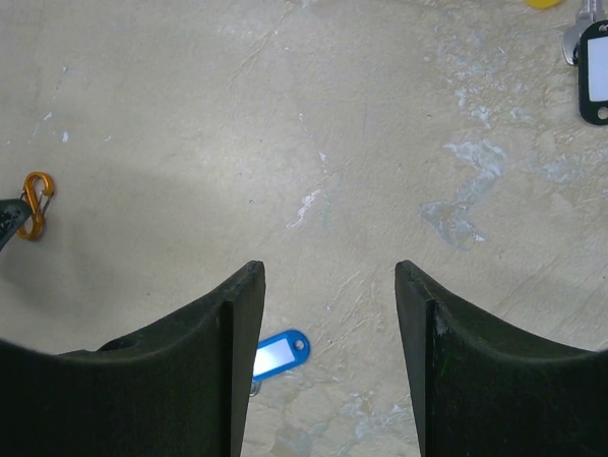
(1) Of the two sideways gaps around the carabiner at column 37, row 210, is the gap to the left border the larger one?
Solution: no
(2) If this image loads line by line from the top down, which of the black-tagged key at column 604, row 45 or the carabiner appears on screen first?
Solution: the black-tagged key
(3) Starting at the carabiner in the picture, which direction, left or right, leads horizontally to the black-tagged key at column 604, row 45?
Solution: right
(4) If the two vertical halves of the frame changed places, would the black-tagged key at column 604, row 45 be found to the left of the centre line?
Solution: yes
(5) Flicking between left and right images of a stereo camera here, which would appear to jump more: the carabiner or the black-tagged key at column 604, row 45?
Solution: the black-tagged key
